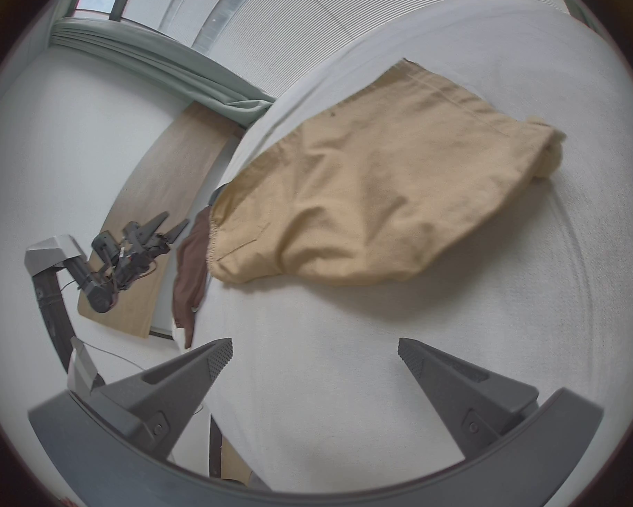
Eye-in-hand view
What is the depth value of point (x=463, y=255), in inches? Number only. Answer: 3.6
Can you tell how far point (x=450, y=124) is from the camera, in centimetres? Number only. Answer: 9.6
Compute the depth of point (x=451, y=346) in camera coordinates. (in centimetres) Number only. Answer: 8.0
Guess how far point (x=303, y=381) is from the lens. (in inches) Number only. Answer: 5.4
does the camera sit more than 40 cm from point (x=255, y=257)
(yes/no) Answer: no
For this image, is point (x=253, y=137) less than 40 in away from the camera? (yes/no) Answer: yes
